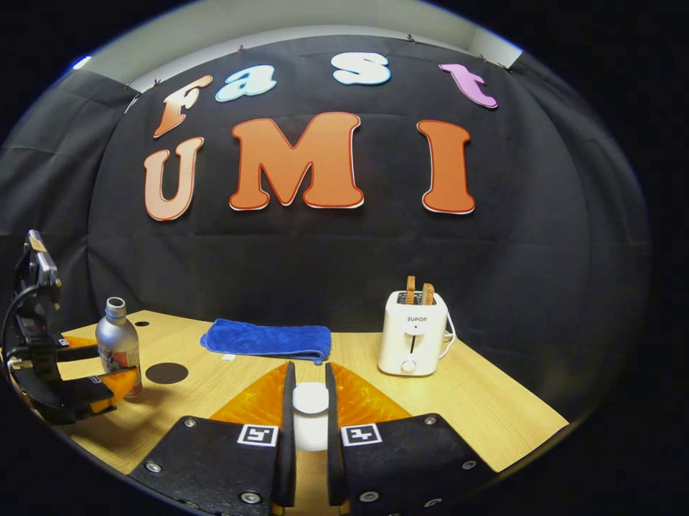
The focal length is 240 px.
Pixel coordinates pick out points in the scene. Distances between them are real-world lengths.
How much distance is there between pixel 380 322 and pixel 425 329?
0.260 meters

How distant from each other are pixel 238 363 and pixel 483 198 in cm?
75.8

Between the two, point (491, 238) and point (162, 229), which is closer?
point (491, 238)

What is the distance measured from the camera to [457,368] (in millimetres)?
393

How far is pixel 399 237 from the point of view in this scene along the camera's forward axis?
564mm

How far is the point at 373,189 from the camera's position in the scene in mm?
545

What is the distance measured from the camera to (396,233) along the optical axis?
1.845ft

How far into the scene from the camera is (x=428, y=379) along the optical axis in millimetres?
369

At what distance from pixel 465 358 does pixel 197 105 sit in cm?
120.5

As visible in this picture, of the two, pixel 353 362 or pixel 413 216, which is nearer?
pixel 353 362

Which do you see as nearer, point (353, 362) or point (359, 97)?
point (353, 362)

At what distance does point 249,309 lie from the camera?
616 millimetres

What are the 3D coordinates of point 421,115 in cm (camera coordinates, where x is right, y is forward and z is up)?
(23.7, 49.5, 44.9)

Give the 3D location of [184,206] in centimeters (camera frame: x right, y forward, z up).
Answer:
(-48.8, 56.8, 18.9)

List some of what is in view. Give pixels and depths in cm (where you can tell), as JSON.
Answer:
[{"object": "folded blue towel", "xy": [268, 339], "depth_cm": 51.8}, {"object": "white toaster", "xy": [413, 333], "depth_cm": 36.9}, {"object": "wooden table", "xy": [477, 408]}, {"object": "dark round coaster", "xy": [166, 373], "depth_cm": 30.4}, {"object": "lid", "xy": [310, 398]}]

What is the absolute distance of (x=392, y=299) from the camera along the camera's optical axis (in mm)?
485

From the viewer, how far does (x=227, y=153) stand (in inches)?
21.37

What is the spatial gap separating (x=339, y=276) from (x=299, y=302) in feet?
0.459
